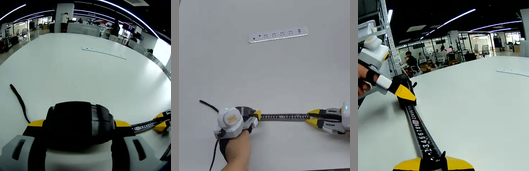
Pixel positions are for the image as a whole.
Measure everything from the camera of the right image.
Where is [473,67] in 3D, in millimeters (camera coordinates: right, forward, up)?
(171, 646, 105)

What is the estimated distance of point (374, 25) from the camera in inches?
42.89

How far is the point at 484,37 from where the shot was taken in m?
5.826

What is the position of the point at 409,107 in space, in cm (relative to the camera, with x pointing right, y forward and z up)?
(-8.0, 26.3, -5.0)

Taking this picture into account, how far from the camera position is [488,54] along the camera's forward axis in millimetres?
5446

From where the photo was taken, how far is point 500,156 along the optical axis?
104 millimetres

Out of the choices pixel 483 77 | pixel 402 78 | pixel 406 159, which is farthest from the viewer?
pixel 483 77

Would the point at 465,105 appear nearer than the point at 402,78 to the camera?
Yes

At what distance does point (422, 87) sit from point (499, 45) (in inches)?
253.80

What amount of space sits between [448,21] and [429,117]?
19.557 feet

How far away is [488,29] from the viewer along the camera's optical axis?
5698mm

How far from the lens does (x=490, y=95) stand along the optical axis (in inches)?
10.35

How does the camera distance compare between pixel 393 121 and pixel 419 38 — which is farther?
pixel 419 38

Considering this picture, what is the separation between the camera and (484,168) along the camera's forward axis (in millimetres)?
94

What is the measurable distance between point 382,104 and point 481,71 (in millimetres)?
432

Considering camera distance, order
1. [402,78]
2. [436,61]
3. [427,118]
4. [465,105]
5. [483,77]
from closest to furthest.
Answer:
[427,118] → [465,105] → [402,78] → [483,77] → [436,61]

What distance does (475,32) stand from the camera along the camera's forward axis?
19.108ft

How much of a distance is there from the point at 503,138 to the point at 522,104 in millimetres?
105

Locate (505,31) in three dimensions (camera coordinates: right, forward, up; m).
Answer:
(3.532, 5.494, 3.137)

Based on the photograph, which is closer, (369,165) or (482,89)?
(369,165)

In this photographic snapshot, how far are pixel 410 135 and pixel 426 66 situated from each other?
5.416 metres

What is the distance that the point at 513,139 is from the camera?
122mm

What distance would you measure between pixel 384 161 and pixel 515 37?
696.7 cm
